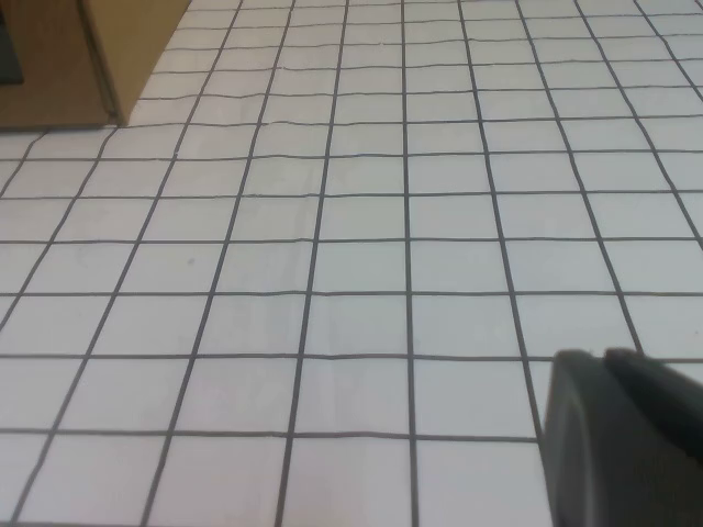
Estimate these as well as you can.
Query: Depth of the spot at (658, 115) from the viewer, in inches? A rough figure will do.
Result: Approximately 16 in.
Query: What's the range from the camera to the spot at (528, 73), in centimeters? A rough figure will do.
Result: About 47 cm from the camera.
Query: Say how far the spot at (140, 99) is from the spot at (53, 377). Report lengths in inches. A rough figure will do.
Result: About 10 in apart.
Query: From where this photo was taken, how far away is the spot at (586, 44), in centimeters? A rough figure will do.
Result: Its depth is about 50 cm.
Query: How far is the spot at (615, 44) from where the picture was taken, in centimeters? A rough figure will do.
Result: The spot at (615, 44) sits about 49 cm away.
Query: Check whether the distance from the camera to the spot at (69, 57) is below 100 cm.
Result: yes
